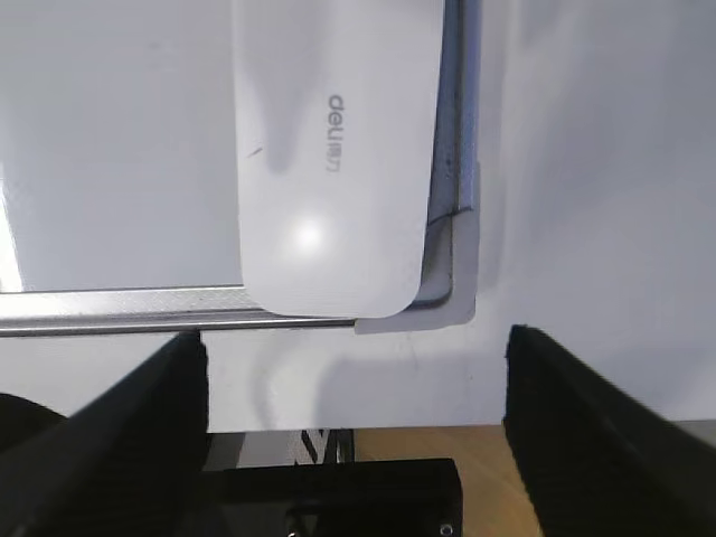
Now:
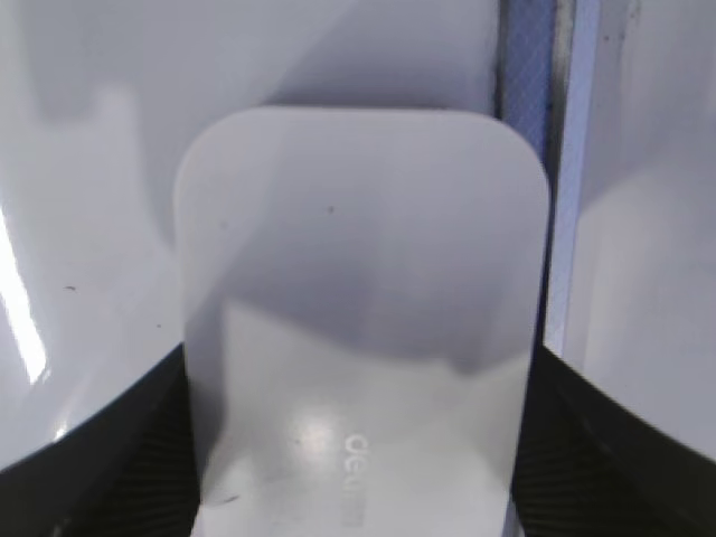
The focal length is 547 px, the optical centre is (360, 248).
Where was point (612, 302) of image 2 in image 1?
[512, 90]
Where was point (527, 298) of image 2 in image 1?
[437, 16]
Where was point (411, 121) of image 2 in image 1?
out of view
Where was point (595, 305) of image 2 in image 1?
[501, 92]
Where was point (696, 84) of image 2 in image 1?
out of view
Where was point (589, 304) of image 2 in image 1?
[497, 91]
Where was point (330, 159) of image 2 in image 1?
out of view
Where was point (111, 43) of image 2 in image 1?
out of view
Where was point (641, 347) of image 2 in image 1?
[535, 128]
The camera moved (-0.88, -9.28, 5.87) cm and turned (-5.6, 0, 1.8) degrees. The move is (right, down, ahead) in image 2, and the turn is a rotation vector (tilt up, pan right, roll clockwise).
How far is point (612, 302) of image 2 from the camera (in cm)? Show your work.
Same point in image 1: (512, 90)
Lens distortion: small
Corrected for the turn = (512, 90) rotated by (5.6, 0, -1.8) degrees = (511, 25)
Shift in y = 25 − 302 = -277 px
Pixels from centre = 25 − 248 = -223 px
Depth = (focal length × move down − pixels from centre × move ahead) ÷ shift = (547 × (-9.28) − (-223) × 5.87) ÷ (-277) = (-5076.16 − (-1309.01)) ÷ (-277) = -3767.15 ÷ (-277) = 13.6 cm
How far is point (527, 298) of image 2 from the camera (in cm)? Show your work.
Same point in image 1: (437, 16)
Lens distortion: small
Corrected for the turn = (437, 16) rotated by (5.6, 0, -1.8) degrees = (432, -52)
Shift in y = -52 − 298 = -350 px
Pixels from centre = -52 − 248 = -300 px
Depth = (focal length × move down − pixels from centre × move ahead) ÷ shift = (547 × (-9.28) − (-300) × 5.87) ÷ (-350) = (-5076.16 − (-1761)) ÷ (-350) = -3315.16 ÷ (-350) = 9.5 cm
